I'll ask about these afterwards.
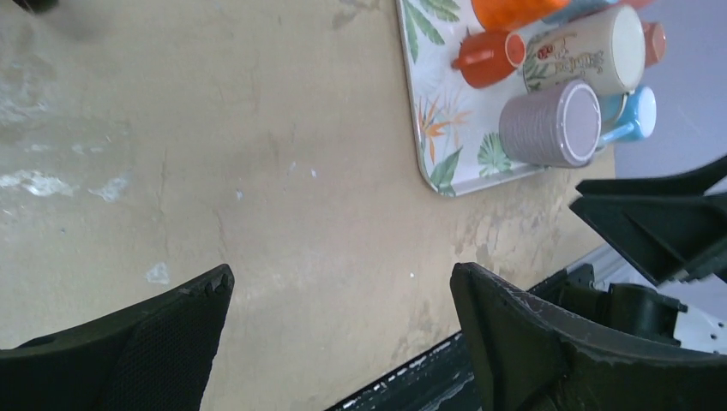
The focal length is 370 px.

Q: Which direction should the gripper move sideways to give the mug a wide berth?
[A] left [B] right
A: A
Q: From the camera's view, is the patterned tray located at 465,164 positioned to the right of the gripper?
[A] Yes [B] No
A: A
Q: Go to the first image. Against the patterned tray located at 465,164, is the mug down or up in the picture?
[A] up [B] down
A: A
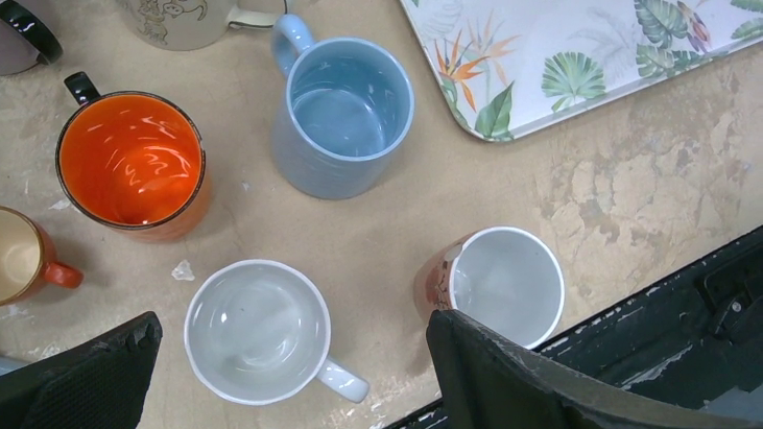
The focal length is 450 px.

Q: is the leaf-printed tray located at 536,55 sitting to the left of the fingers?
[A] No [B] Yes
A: A
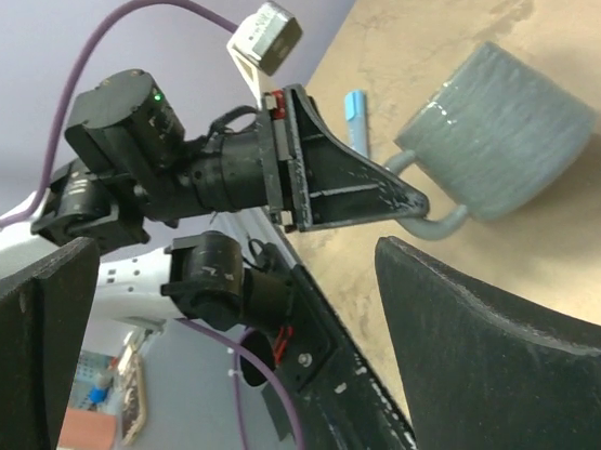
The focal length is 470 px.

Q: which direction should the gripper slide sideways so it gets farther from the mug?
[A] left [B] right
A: A
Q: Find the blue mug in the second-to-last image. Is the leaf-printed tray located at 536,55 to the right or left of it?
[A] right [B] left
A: A
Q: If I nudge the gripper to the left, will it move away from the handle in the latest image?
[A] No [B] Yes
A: B
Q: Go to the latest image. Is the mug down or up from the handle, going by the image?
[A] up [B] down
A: A
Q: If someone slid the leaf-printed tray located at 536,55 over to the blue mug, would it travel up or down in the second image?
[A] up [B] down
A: B
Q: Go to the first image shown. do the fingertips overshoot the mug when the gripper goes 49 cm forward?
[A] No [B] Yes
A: B
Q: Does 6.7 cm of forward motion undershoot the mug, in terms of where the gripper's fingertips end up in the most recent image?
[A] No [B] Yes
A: B
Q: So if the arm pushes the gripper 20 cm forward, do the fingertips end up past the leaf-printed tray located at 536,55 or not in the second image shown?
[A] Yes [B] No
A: B
